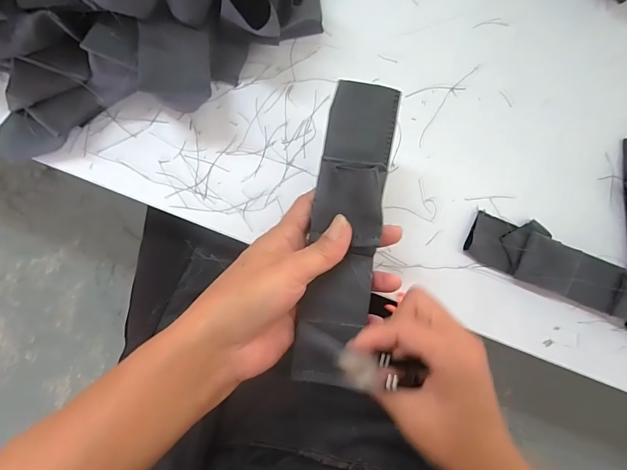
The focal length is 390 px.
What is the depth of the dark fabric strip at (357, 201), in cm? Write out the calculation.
Endpoints: (365, 82), (324, 383)
Physical size: about 19.4 cm
Size in the image = sqrt((365 - 324)^2 + (383 - 82)^2) = 304 px
Distance = focal length * physical size / size in the image = 390 * 19.4 / 304 = 24.9 cm
